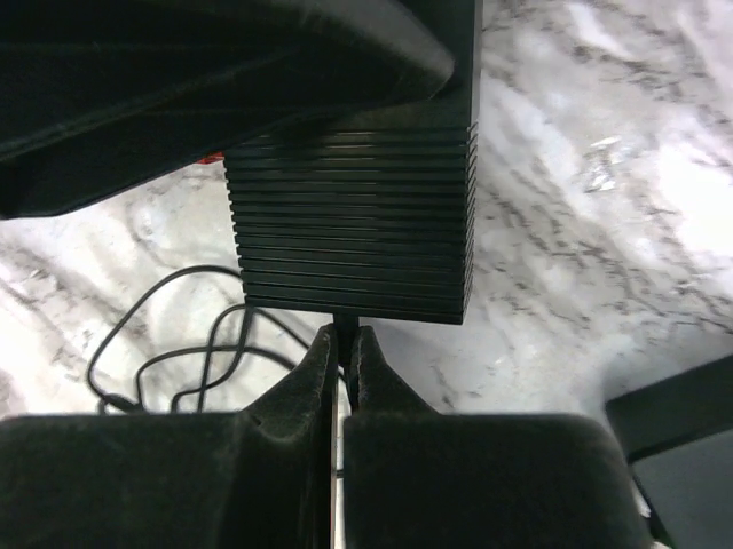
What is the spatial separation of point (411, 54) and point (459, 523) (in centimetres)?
6.3

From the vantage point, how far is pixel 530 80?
12.3cm

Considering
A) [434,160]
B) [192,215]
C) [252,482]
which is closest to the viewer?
[252,482]

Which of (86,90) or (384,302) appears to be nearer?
(86,90)

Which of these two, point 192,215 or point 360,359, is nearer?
point 360,359

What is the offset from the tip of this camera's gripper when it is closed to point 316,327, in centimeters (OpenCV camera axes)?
(-1.4, -0.1, 1.5)

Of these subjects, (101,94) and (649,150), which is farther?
(649,150)

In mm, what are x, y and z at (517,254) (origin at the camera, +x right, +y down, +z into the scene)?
(45, -7, 138)

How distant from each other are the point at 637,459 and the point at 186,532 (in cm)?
12.5

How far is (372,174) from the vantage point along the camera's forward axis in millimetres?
113

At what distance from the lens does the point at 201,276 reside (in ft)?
0.557

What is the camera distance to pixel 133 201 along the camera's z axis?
16.7cm

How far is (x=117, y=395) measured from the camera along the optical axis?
0.657 feet

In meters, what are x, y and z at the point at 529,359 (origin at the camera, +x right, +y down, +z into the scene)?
(0.053, 0.027, 0.148)

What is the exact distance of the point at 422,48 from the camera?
0.230ft

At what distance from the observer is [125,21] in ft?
0.162

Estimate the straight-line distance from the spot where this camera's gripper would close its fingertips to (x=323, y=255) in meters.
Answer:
0.035

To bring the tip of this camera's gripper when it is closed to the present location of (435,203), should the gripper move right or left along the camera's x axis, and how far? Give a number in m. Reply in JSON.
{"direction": "right", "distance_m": 0.022}

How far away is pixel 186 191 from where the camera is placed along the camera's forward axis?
0.161 m

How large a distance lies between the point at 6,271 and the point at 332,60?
8.04 inches

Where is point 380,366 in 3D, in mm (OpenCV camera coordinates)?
(2, 21, 105)

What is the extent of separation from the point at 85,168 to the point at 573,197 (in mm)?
120

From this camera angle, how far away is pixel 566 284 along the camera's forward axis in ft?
0.450

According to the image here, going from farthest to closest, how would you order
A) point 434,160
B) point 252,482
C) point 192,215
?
point 192,215
point 434,160
point 252,482

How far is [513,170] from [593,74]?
0.032 metres

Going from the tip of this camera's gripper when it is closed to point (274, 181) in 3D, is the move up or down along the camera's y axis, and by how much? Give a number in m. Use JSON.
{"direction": "up", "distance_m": 0.046}

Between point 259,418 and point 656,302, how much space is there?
12.0 cm
